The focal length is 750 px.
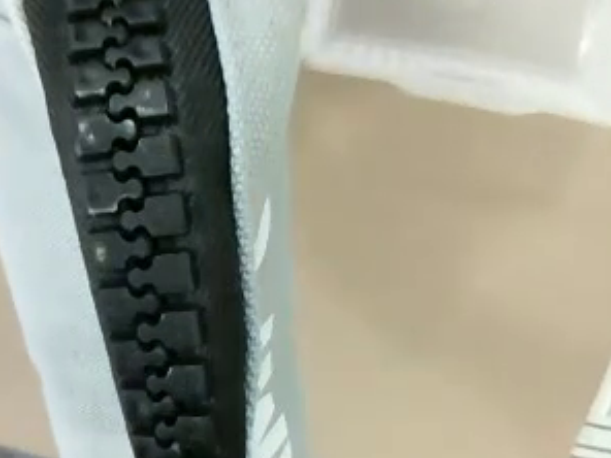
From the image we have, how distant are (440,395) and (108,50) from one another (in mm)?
572

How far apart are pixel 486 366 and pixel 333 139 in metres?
0.231

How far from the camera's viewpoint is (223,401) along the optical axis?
10.3 cm

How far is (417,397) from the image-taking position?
0.626m

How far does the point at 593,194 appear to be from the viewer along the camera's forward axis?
1.852 feet

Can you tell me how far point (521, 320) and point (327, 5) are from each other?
0.293 metres

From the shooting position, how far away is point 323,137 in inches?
21.76

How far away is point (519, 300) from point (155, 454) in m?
0.529

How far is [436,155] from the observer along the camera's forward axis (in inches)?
21.92

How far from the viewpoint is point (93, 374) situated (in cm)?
14.7

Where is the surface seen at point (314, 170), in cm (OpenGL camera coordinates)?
(0.8, 4.4, -56.1)

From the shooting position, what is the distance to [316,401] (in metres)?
0.626

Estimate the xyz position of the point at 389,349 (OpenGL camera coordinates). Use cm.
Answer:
(7.0, -9.8, -61.1)

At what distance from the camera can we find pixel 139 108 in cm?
9.6

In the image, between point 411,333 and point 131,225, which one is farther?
point 411,333

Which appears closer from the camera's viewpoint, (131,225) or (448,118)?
(131,225)

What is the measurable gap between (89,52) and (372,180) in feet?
1.562

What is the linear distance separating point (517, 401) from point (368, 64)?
1.082ft

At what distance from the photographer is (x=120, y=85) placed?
0.313 ft

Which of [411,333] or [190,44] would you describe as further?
[411,333]

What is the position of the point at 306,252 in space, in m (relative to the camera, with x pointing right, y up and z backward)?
(0.001, -0.018, -0.583)
